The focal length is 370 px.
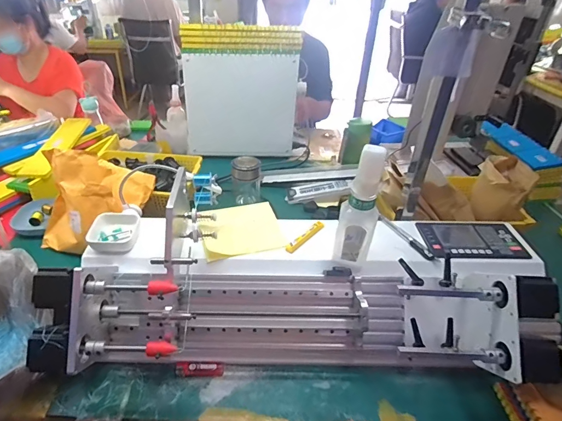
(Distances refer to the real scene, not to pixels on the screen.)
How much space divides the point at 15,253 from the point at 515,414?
0.824 metres

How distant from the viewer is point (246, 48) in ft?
3.376

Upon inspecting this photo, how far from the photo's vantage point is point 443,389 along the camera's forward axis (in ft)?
1.968

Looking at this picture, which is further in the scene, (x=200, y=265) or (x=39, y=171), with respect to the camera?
(x=39, y=171)

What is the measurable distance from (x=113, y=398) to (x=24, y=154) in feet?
2.796

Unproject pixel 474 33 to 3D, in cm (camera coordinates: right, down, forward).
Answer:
(27.4, -25.3, 55.0)

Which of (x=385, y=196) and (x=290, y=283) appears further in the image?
(x=385, y=196)

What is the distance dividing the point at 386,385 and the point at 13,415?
573mm

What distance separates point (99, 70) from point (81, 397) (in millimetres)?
1556

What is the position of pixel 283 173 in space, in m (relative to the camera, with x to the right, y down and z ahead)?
(0.005, -0.116, 1.139)

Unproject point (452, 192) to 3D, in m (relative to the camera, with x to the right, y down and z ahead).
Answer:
(0.365, -0.040, 0.827)

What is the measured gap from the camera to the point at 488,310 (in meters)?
0.558

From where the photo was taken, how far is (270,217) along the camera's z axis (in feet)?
2.320

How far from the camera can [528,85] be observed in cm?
227.5

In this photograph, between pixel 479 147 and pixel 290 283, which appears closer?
pixel 290 283

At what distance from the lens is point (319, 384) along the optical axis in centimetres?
59.1

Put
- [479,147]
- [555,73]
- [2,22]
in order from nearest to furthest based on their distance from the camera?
[479,147], [2,22], [555,73]

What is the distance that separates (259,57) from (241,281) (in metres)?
0.714

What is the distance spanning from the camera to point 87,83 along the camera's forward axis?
5.329 ft

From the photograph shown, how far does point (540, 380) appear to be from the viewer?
1.714 feet

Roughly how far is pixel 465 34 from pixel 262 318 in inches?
20.52

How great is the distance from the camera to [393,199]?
2.737 feet

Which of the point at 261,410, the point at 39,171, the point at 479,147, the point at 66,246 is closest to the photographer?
the point at 261,410
